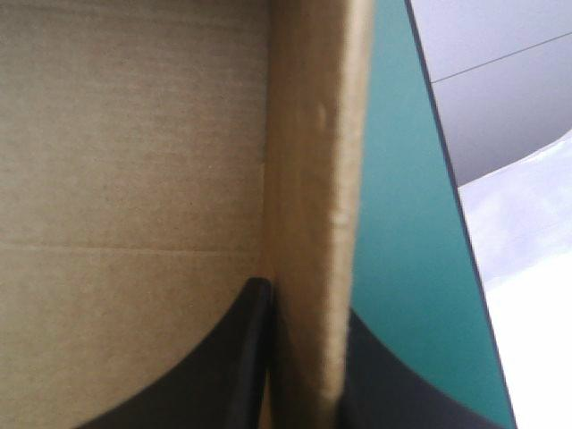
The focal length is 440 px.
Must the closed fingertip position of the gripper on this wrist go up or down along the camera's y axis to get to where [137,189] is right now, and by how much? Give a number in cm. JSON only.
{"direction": "up", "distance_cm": 3.4}

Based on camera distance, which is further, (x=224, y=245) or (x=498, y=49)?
(x=498, y=49)

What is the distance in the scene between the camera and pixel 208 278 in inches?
6.44

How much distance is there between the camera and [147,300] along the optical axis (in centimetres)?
16.3

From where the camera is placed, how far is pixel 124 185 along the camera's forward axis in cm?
15.8

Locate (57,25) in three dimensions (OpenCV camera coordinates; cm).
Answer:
(-7.7, -5.7, 15.1)

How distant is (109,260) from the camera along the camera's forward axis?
16.1 cm

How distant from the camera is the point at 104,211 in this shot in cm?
15.9

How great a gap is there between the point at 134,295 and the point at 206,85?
0.08 metres

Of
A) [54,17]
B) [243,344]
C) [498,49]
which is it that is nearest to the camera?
[243,344]

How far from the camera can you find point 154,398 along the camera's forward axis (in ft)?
0.22

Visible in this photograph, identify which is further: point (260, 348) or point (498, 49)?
point (498, 49)

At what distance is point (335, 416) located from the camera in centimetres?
7.2

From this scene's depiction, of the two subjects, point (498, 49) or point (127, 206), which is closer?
point (127, 206)

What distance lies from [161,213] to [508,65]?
28.7cm

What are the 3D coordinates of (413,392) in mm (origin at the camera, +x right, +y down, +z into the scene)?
(20, 31, 70)

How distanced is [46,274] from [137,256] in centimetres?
3.3

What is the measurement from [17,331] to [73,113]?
0.08 meters

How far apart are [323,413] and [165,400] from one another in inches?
0.97

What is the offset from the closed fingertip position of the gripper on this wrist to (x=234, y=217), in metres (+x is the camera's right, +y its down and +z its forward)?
(-0.020, -0.023, 0.040)

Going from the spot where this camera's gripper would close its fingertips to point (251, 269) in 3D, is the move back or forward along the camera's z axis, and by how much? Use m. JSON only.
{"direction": "forward", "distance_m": 0.042}

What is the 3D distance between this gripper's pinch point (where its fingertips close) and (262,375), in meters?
0.02

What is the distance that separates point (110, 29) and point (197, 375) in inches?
4.93

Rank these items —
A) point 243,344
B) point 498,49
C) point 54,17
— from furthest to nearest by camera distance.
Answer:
point 498,49 → point 54,17 → point 243,344

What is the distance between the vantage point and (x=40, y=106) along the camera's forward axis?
15.3 centimetres

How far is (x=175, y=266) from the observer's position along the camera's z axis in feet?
0.53

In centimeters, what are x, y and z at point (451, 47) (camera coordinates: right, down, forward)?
(12.1, -10.6, 32.3)
